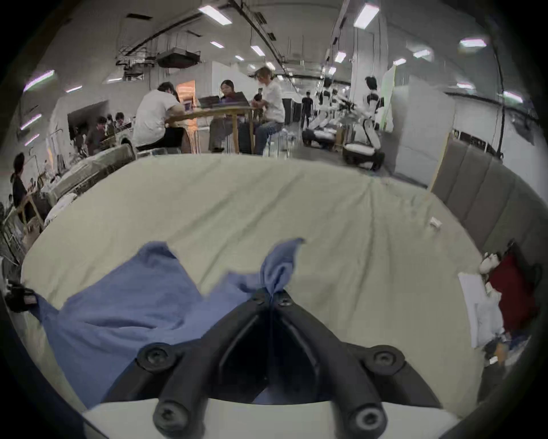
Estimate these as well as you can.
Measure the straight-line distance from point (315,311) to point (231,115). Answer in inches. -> 66.6 inches
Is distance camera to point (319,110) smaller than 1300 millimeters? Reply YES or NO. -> NO
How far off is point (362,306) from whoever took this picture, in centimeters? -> 20.7 centimeters
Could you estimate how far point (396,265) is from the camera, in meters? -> 0.265 meters
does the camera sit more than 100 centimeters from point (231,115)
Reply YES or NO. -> YES
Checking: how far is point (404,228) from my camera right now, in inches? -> 14.3 inches
